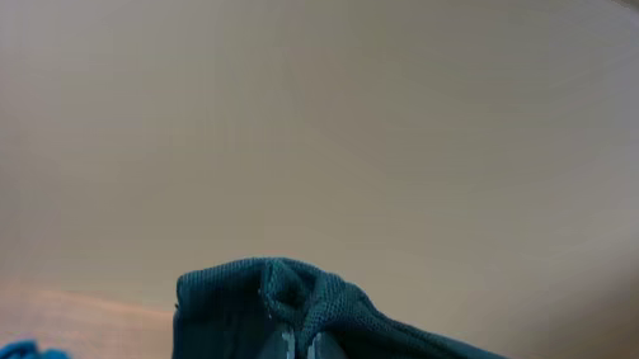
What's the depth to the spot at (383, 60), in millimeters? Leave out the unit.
592
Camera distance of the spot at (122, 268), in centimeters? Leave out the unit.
72.7
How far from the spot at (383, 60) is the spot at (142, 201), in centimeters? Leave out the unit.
43.7
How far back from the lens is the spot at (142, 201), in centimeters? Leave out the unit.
66.6
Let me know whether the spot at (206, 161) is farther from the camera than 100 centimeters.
no
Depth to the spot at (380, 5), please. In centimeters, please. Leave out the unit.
55.8
